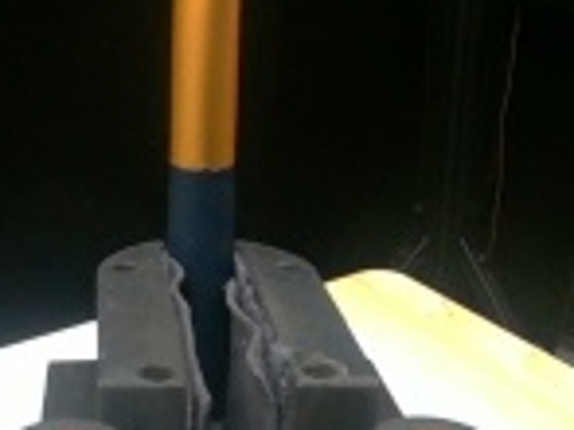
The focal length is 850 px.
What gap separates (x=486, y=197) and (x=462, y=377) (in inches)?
39.04

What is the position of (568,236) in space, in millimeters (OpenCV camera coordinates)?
(488, 42, 1631)

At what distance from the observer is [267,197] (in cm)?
131.3

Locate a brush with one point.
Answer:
(205,29)

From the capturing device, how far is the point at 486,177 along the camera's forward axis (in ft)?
4.82

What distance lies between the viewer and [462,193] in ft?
4.75

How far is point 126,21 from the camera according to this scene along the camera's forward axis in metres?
1.09

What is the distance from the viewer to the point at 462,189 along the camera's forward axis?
1.44 m

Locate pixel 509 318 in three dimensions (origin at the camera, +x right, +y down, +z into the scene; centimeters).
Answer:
(37.3, 18.1, 155.2)

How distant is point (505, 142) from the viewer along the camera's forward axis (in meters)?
1.46

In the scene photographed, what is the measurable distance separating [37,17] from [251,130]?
372 mm

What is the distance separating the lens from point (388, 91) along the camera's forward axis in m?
1.40

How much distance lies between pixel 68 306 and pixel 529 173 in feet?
2.65

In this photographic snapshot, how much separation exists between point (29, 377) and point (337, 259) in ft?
3.23

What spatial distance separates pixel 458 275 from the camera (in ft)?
4.92
